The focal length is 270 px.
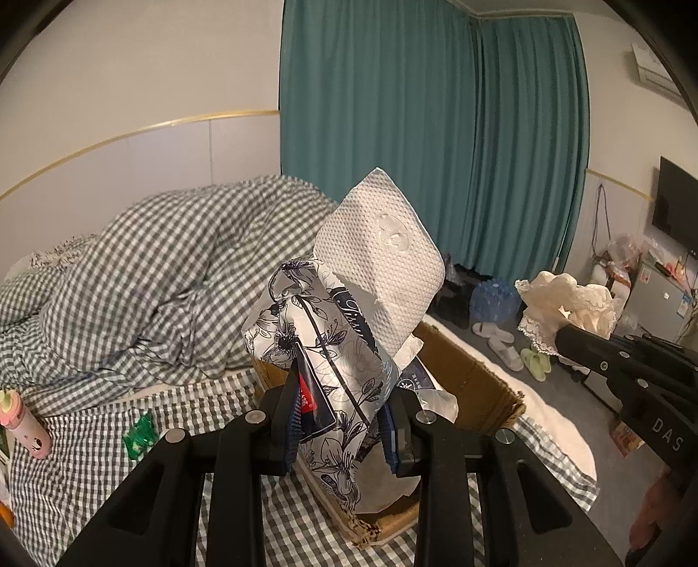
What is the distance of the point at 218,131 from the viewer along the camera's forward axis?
931 millimetres

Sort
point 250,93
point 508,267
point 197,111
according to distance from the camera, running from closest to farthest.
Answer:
point 197,111 → point 250,93 → point 508,267

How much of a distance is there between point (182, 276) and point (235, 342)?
14.6 cm

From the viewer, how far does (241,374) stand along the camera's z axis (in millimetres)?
457

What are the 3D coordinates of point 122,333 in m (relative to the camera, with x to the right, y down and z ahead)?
(-0.382, 0.061, 0.361)

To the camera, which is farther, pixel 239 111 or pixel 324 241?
pixel 239 111

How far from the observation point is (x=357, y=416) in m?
0.085

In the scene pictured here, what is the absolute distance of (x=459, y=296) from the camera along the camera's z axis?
1.758m

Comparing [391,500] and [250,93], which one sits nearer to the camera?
[391,500]

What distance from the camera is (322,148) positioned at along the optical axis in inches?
49.04

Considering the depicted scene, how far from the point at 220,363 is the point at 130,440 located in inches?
8.91

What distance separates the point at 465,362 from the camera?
30.4cm

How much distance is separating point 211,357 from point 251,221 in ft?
0.885

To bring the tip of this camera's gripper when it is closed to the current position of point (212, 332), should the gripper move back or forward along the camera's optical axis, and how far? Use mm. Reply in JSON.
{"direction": "forward", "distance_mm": 285}

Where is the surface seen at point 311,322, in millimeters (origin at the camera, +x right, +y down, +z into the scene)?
(-9, 8, 94)

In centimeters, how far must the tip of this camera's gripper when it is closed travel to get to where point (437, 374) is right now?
27.5

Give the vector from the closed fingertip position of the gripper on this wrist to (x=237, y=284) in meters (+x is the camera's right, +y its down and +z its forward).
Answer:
(-0.171, -0.059, 0.303)

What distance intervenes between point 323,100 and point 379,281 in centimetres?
143.5

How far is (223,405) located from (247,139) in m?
1.106

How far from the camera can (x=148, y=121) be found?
0.740 meters

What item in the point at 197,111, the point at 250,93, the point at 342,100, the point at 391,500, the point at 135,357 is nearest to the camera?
the point at 391,500

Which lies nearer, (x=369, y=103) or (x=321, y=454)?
(x=321, y=454)

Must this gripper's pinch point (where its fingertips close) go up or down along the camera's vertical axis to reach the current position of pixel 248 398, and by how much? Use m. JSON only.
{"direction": "down", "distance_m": 0.138}

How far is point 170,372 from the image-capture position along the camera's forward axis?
1.415ft

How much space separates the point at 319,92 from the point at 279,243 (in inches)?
43.83

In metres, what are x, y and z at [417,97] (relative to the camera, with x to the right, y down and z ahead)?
(0.503, -1.283, 1.300)

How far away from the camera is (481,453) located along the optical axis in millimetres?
60
